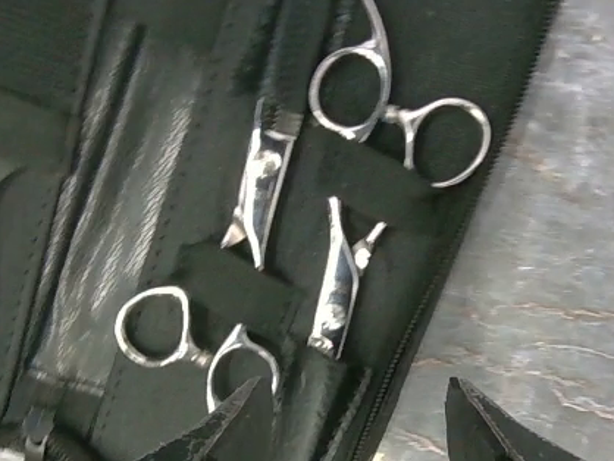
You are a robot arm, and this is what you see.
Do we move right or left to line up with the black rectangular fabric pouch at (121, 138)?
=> Going by the photo, left.
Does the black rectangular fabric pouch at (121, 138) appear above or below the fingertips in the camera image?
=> The black rectangular fabric pouch at (121, 138) appears above the fingertips in the camera image.
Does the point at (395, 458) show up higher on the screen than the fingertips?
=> No.
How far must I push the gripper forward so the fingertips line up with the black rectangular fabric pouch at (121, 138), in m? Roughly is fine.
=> Looks like 0.08 meters.
